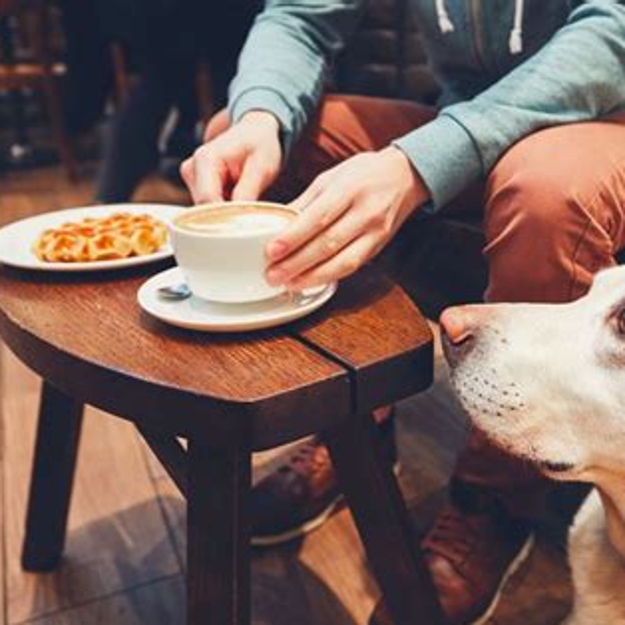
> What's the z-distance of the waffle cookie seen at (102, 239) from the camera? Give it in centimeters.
approximately 108.4 cm
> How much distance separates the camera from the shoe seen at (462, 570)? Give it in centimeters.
approximately 129.9 cm
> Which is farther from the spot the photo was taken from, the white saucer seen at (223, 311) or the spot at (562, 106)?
the spot at (562, 106)
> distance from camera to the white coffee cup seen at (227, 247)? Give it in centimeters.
approximately 94.6 cm
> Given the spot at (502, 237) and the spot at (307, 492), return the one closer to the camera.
the spot at (502, 237)
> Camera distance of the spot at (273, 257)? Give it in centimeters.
approximately 96.1 cm
